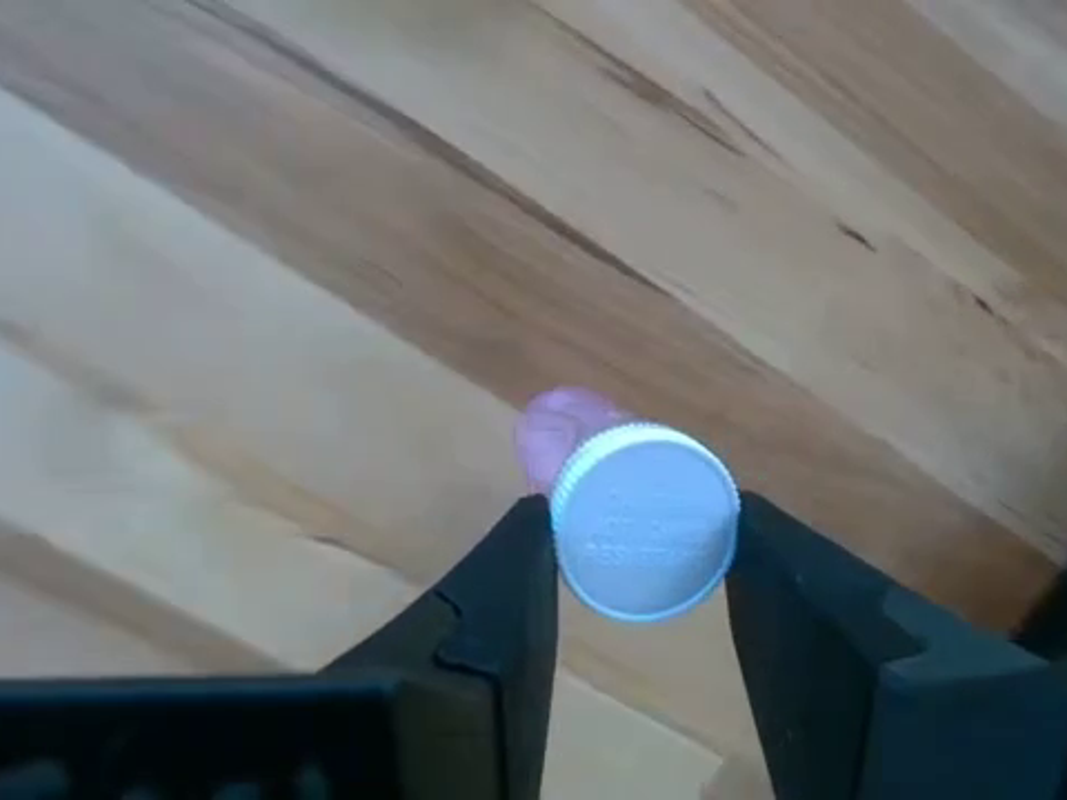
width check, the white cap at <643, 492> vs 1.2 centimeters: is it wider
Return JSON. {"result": true}
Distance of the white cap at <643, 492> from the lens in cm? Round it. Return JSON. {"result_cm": 10}
